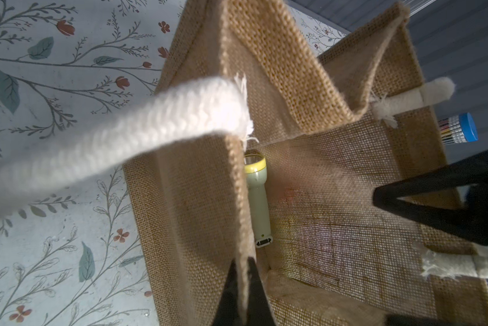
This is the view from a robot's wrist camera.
The straight-line distance between the gripper tips and the bag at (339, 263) is 0.16 meters.
